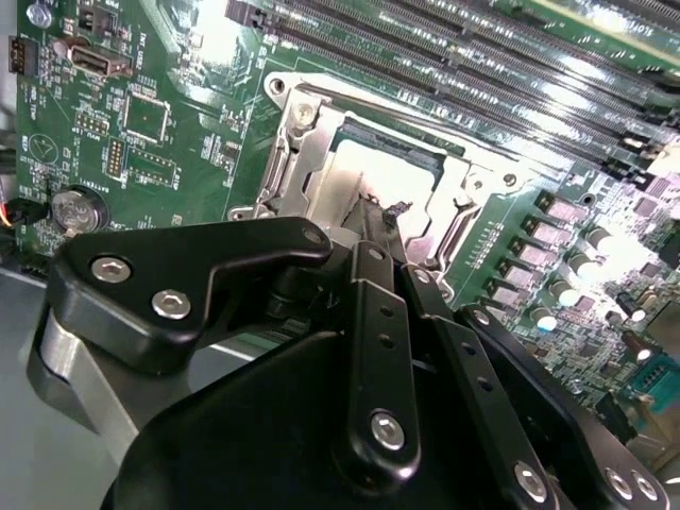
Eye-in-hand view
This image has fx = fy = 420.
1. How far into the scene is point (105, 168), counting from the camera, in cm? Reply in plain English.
In this image, the depth of point (105, 168) is roughly 17 cm.
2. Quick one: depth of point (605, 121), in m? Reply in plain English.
The range from the camera to point (605, 121) is 0.15 m.
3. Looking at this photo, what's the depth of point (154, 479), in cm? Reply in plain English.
The camera sees point (154, 479) at a depth of 5 cm.
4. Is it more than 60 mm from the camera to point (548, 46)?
Yes
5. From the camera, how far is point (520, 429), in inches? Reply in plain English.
From the viewpoint of this photo, point (520, 429) is 3 in away.
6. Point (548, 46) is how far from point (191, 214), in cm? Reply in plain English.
Going straight from point (191, 214) to point (548, 46) covers 15 cm.
